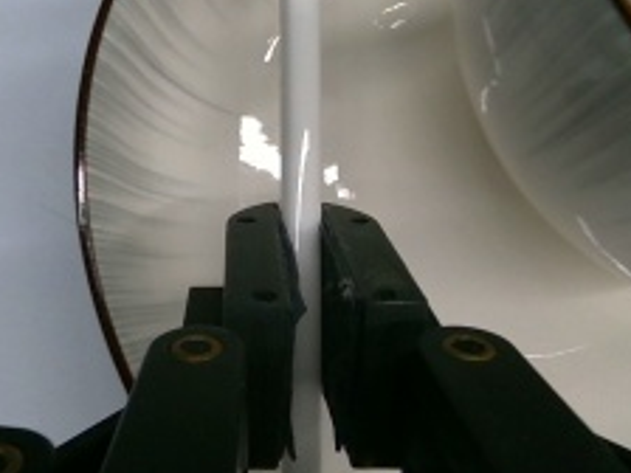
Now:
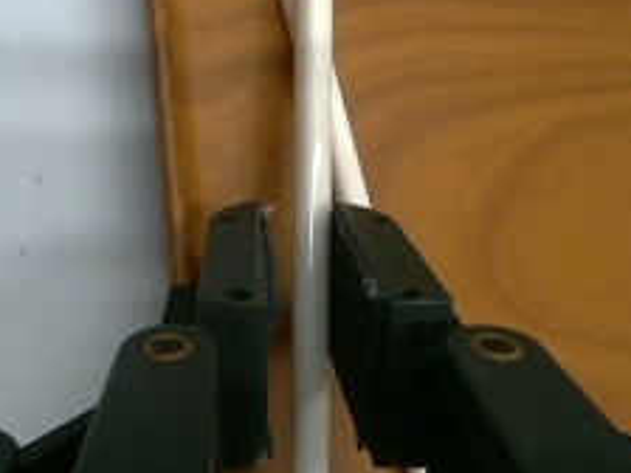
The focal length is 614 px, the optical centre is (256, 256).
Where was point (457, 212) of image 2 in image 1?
out of view
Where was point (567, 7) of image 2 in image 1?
out of view
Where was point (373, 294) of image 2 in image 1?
on the gripper
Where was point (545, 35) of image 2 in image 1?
out of view
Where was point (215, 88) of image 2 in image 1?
out of view
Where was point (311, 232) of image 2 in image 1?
moved
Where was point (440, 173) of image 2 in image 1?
out of view
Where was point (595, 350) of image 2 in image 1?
out of view
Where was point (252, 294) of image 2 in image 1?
on the gripper
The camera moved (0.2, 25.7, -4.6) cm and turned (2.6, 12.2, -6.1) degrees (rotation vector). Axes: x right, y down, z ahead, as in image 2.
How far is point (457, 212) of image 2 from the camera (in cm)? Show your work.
Match in image 1: out of view, so can't triangulate
Estimated depth ≈ 13.1 cm
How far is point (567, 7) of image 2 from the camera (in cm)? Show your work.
Match in image 1: out of view, so can't triangulate
Estimated depth ≈ 16.2 cm
